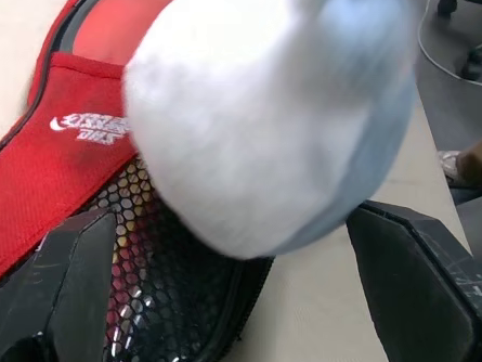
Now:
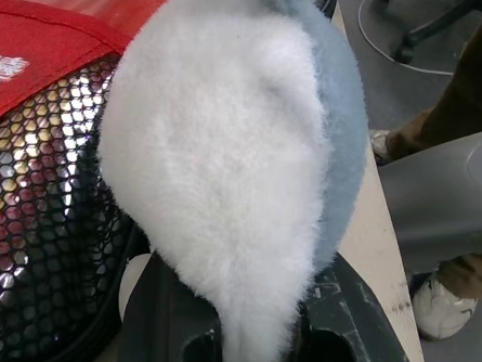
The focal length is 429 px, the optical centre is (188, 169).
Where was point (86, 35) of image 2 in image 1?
hidden
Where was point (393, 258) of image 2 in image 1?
hidden
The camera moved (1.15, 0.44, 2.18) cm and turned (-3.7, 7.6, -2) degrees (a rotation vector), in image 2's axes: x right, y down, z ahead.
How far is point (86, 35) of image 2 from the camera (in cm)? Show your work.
Same point in image 1: hidden, so can't triangulate
Depth by eye ≈ 15.4 cm
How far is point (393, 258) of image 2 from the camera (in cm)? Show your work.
Same point in image 1: hidden, so can't triangulate
Depth by eye ≈ 13.8 cm
